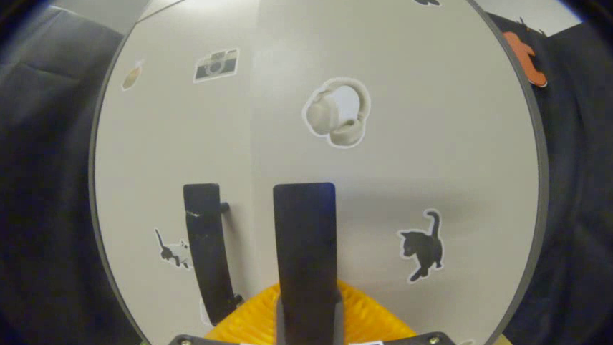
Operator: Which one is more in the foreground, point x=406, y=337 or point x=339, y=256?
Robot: Point x=406, y=337.
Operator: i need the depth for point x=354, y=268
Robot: 15.5 centimeters.
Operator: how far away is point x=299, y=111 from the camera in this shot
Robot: 16.8 centimeters.
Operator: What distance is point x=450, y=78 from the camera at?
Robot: 14.9 centimeters.
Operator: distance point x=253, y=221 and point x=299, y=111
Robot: 10.2 centimeters.
